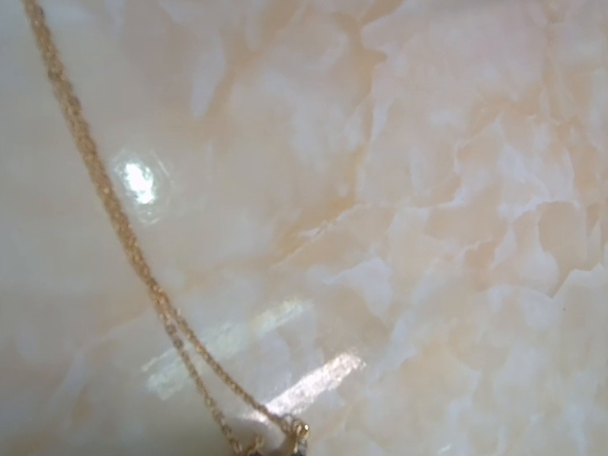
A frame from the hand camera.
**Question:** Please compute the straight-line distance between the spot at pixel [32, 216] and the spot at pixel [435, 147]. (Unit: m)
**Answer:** Measured point to point, the spot at pixel [32, 216] and the spot at pixel [435, 147] are 0.109 metres apart.

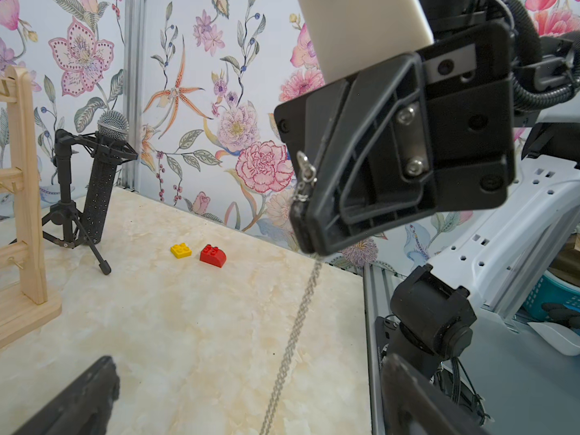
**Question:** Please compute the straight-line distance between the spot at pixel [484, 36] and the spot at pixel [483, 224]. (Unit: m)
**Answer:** Measured point to point, the spot at pixel [484, 36] and the spot at pixel [483, 224] are 0.338 metres apart.

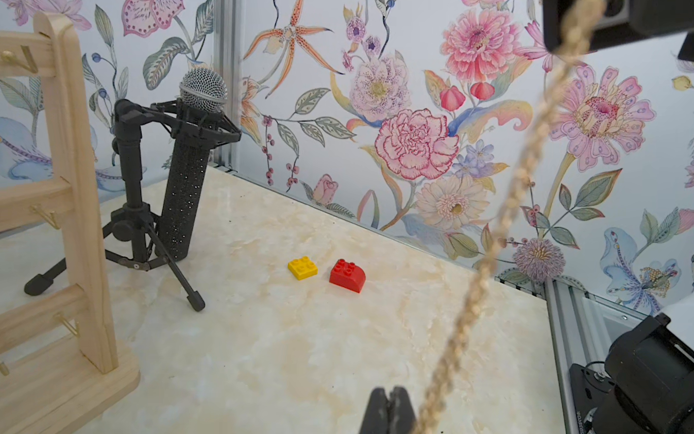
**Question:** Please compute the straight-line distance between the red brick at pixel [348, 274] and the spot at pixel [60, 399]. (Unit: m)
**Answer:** Measured point to point, the red brick at pixel [348, 274] and the spot at pixel [60, 399] are 0.307 metres apart.

